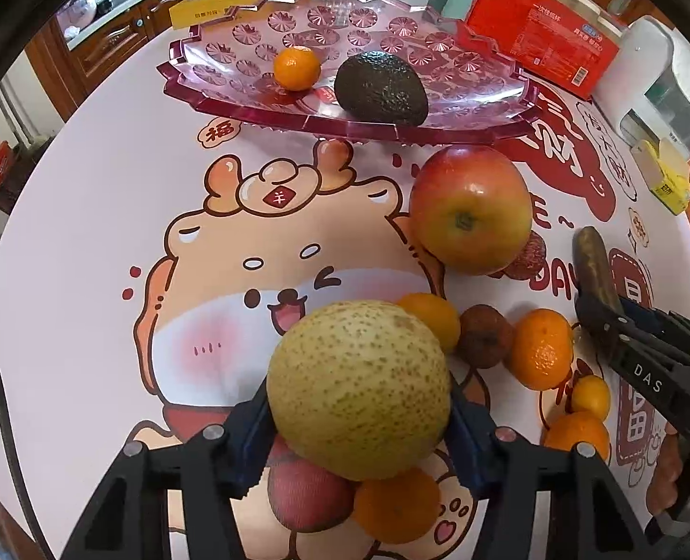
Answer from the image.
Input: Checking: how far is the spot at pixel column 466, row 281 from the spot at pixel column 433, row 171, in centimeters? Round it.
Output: 7 centimeters
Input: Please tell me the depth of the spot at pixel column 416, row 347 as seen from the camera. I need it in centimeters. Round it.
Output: The spot at pixel column 416, row 347 sits about 8 centimeters away.
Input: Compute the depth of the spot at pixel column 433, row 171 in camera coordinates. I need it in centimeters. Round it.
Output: It's 13 centimeters away.
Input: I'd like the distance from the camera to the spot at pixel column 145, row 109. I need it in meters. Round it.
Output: Close to 0.20 meters.
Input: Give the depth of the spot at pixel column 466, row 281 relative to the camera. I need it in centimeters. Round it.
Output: About 17 centimeters from the camera.
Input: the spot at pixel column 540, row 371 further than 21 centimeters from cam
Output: No.
